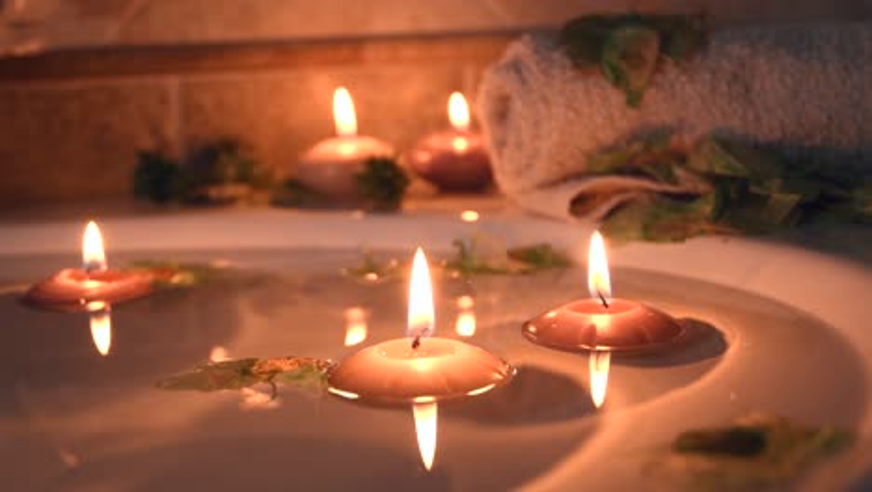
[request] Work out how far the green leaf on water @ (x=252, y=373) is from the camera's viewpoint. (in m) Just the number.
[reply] 0.425
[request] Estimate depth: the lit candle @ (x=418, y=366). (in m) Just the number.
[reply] 0.399
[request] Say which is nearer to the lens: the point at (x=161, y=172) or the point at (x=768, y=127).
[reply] point at (x=768, y=127)
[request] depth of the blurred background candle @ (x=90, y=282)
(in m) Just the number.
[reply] 0.497
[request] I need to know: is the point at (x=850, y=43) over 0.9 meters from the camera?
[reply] no
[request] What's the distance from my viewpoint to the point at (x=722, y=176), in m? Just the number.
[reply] 0.522
